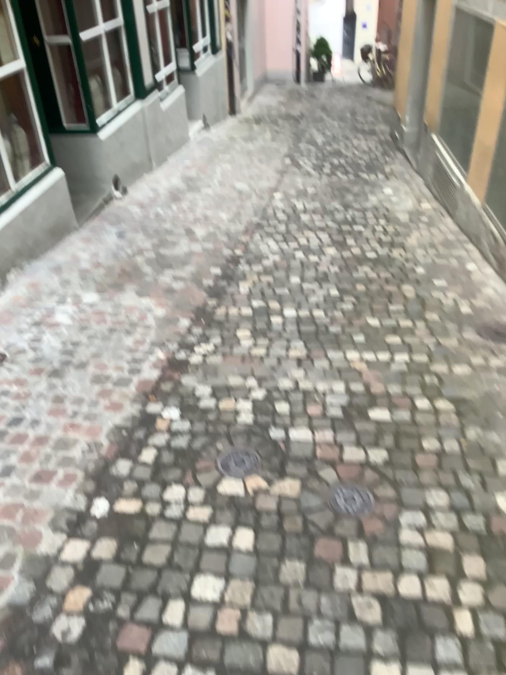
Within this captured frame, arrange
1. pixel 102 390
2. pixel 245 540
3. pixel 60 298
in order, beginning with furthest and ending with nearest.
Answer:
pixel 60 298, pixel 102 390, pixel 245 540

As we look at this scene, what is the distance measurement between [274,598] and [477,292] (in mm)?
2729

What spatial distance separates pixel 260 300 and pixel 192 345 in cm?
70

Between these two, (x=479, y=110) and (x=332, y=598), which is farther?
(x=479, y=110)

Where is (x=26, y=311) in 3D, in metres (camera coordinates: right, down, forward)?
(-1.40, -0.12, 3.48)

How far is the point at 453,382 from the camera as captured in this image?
2846 mm

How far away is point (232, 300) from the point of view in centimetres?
370

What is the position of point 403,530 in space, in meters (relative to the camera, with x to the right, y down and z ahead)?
(0.54, 0.72, 2.01)

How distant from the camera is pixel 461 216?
473 cm

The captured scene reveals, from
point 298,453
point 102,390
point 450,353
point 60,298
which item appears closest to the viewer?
point 298,453

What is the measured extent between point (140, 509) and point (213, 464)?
1.20 feet

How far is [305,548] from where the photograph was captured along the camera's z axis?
196cm

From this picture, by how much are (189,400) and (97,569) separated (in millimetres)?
975

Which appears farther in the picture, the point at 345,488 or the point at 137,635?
the point at 345,488

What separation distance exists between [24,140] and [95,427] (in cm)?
276

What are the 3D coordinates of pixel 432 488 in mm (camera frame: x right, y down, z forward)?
(706, 617, 2193)

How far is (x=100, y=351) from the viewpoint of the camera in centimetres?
311

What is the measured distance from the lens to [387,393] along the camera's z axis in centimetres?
275

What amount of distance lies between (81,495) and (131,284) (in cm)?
200

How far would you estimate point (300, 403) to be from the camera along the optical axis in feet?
8.82

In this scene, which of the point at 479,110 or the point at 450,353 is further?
the point at 479,110

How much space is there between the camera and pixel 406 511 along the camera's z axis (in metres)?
2.09

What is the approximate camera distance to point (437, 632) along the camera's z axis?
5.50ft
